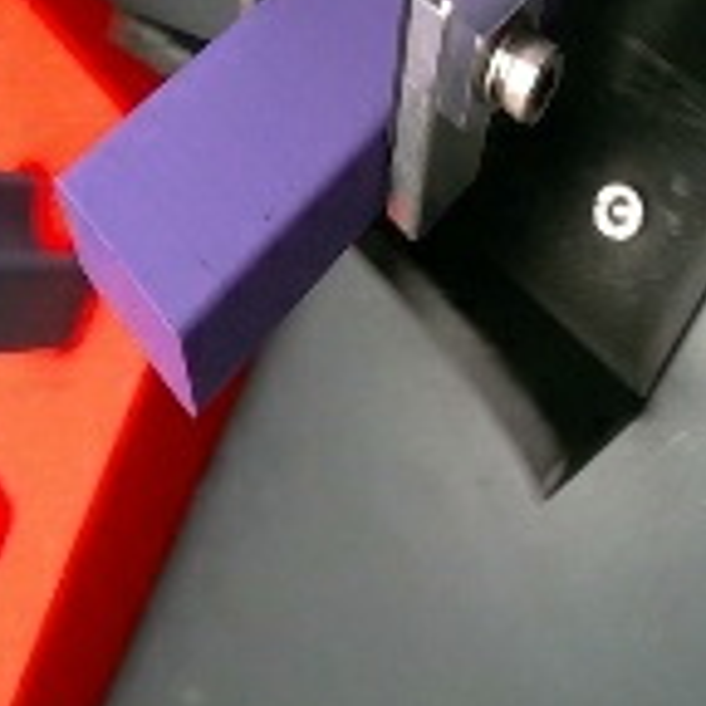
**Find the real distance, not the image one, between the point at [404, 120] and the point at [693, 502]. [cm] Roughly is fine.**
~10 centimeters

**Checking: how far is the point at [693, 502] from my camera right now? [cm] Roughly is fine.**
~19 centimeters

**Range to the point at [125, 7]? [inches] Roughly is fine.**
~11 inches

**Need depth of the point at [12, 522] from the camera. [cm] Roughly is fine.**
~24 centimeters

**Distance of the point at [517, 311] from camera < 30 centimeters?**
yes

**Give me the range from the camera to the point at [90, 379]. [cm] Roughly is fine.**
~22 centimeters

